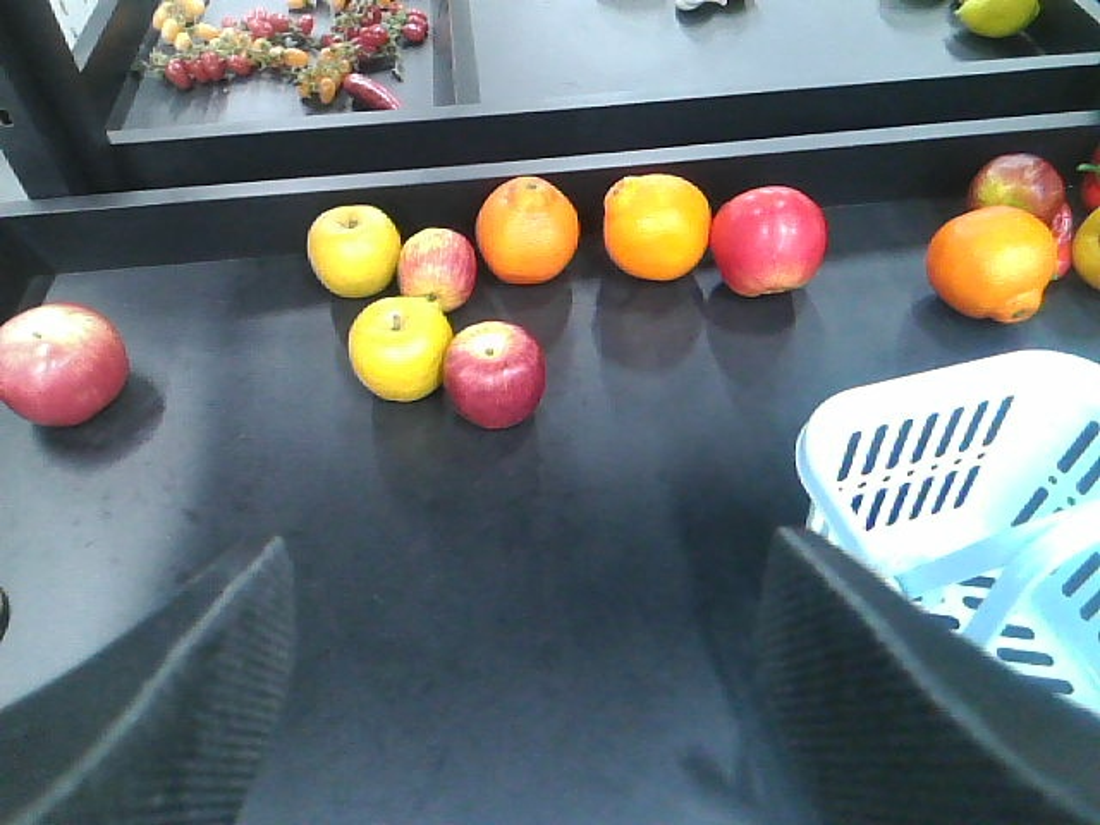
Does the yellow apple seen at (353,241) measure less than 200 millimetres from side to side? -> Yes
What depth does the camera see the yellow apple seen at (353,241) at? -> Approximately 0.706 metres.
